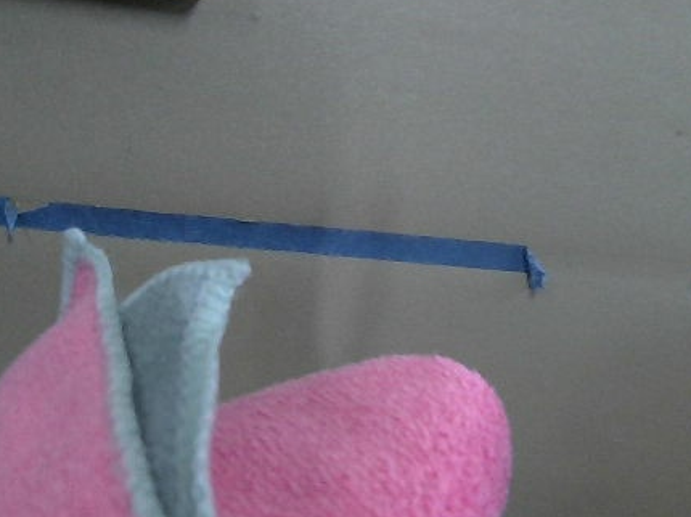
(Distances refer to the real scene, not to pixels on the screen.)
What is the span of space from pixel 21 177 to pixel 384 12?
138mm

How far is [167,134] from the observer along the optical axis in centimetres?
25.5

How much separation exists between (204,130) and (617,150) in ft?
0.494

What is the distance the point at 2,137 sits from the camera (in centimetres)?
24.8

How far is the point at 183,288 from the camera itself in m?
0.140

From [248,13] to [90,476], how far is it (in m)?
0.187

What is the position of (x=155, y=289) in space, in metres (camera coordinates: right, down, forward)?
(-0.037, 0.006, 0.143)

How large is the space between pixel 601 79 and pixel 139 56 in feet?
0.545

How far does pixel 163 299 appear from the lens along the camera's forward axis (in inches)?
5.53

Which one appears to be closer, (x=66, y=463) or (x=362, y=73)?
(x=66, y=463)

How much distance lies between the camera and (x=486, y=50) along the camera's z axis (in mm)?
272

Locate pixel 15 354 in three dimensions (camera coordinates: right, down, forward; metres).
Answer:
(-0.111, 0.032, 0.247)

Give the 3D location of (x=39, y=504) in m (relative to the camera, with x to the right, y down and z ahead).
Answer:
(-0.049, 0.039, 0.116)

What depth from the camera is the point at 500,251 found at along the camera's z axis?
271 mm

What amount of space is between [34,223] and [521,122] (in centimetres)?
17.4

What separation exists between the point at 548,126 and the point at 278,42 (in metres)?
0.102

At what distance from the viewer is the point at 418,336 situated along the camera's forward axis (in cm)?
26.6

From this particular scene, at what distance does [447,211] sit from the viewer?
269 millimetres

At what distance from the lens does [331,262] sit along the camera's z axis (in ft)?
0.861

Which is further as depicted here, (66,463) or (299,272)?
(299,272)
